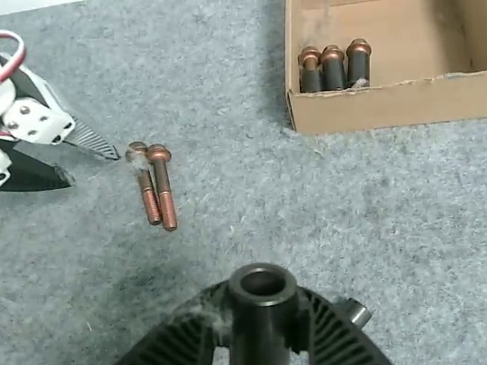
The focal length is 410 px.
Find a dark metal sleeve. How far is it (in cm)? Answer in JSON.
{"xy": [263, 288], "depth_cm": 12.2}
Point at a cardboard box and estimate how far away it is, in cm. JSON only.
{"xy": [442, 59], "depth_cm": 35.3}
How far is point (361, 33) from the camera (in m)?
0.383
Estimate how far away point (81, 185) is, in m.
0.336
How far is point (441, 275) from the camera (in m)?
0.264
